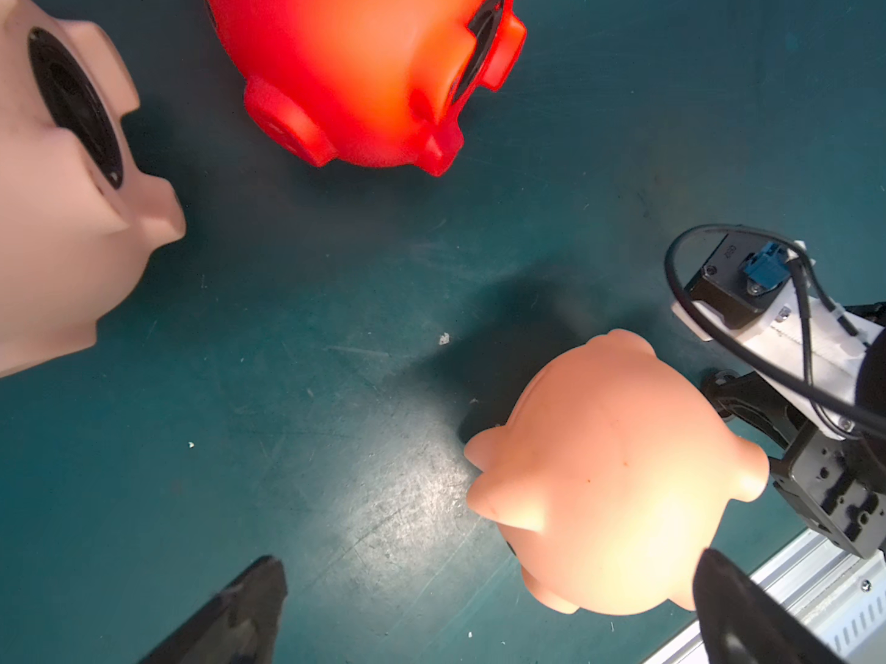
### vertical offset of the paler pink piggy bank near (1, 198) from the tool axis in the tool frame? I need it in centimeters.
6.6cm up.

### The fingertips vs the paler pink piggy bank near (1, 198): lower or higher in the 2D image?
Lower.

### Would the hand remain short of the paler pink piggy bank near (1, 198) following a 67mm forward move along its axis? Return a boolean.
False

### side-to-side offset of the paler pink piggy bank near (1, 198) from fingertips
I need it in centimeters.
11.6cm left.

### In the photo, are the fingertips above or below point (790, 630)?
Above.

